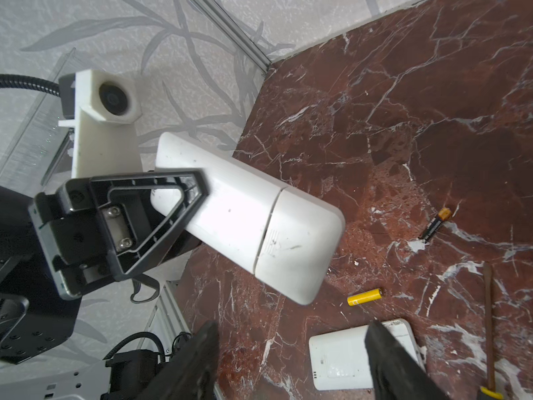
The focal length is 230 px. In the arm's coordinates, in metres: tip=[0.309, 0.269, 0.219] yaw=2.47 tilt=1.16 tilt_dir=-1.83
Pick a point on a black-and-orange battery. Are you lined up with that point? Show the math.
Black-and-orange battery: pixel (445, 213)
Spot straight below the gripper: (428, 336)
Gap right in the picture ~ 0.052 m
Gap up in the picture ~ 0.108 m
Picture right, in the arm's axes = (cos(yaw), sin(yaw)) = (cos(2.47), sin(2.47)) = (-0.783, 0.622)
Picture up, in the arm's axes = (-sin(yaw), cos(yaw)) = (-0.622, -0.783)
Move = gap right * picture right + gap up * picture up = 0.052 * (-0.783, 0.622) + 0.108 * (-0.622, -0.783) = (-0.108, -0.052) m
New position = tip + move = (0.309, 0.269) + (-0.108, -0.052) = (0.201, 0.217) m
Length of the move = sqrt((-0.108)**2 + (-0.052)**2) = 0.120 m
Lined up (within 0.02 m)? 0.120 >= 0.02, so no
